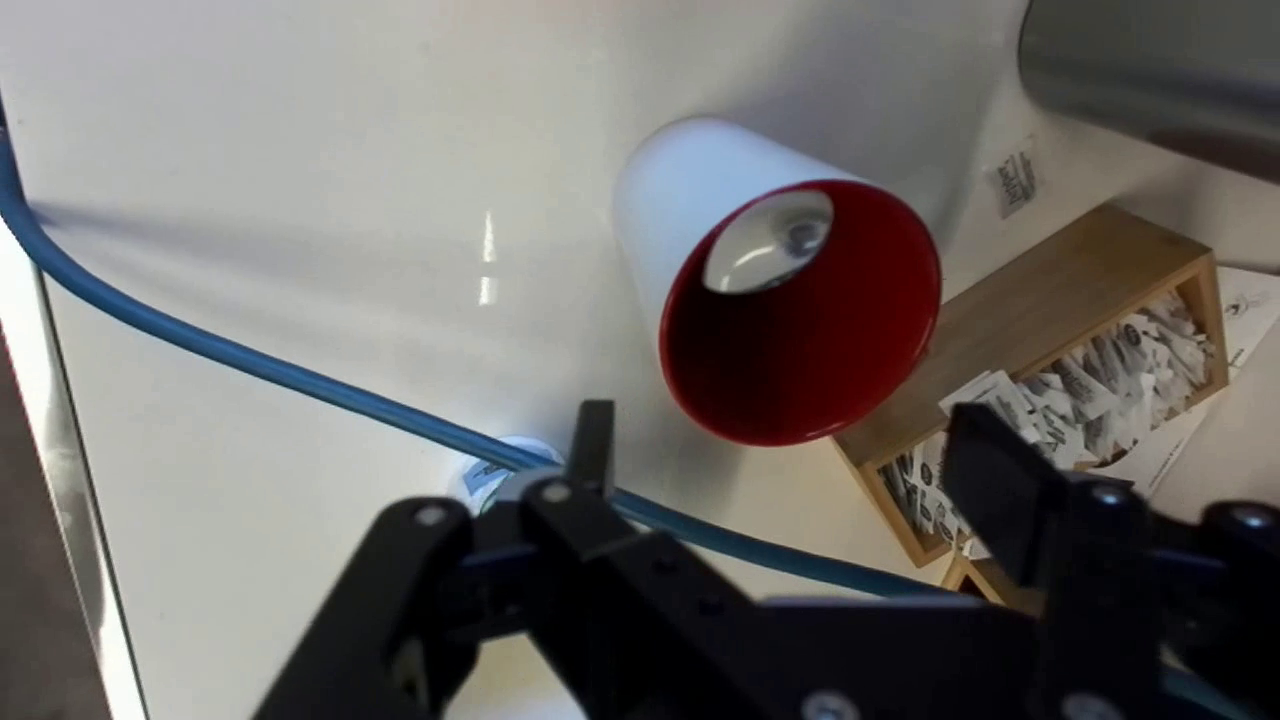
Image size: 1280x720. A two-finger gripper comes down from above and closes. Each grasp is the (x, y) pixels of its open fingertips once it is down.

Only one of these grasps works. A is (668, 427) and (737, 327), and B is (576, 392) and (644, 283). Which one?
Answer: A

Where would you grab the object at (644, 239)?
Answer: [[654, 387], [748, 131]]

